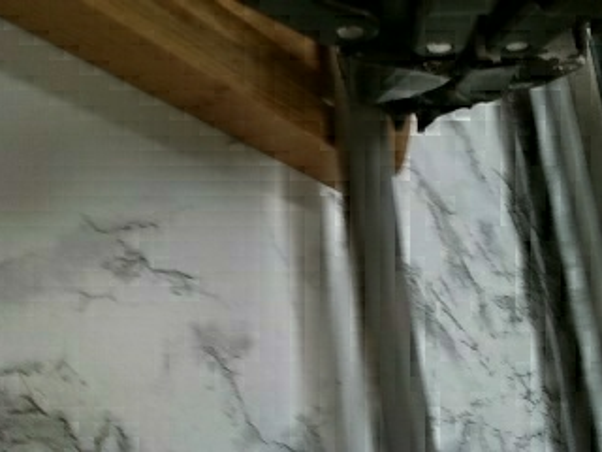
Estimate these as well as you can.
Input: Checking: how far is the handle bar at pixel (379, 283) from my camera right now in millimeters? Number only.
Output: 154
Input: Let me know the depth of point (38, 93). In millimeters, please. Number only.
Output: 135
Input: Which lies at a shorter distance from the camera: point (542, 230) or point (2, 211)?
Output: point (2, 211)
